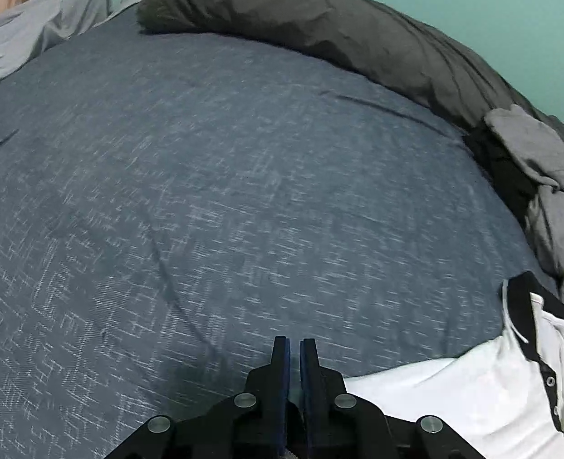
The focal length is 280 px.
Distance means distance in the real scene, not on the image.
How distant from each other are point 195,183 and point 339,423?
207 millimetres

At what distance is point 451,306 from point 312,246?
0.142 meters

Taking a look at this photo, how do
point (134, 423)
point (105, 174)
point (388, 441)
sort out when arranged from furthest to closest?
1. point (105, 174)
2. point (134, 423)
3. point (388, 441)

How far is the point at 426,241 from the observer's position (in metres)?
0.257

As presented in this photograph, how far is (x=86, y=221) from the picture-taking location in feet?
0.588

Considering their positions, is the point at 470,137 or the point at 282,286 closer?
the point at 282,286

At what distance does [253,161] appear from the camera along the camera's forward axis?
0.852 feet

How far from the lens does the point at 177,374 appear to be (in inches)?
5.30

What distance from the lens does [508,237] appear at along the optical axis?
34.1 centimetres

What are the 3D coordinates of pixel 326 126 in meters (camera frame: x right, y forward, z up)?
(0.054, 0.336, 0.131)

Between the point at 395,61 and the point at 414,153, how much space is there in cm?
26.3

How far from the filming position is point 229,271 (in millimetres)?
184

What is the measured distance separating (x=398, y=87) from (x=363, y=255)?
46.1cm

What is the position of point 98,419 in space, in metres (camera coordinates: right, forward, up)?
(-0.105, 0.104, -0.099)

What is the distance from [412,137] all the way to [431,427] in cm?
43.8

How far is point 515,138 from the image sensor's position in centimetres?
39.0

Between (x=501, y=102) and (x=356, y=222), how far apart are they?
2.016ft

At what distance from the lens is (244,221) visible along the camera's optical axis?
0.214 metres

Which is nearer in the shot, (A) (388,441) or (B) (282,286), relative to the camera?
(A) (388,441)

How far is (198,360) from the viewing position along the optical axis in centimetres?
14.3

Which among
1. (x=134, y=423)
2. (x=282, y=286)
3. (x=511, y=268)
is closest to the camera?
(x=134, y=423)

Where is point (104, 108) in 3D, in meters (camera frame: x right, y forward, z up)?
(-0.218, 0.273, 0.158)

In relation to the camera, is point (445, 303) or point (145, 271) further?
point (445, 303)
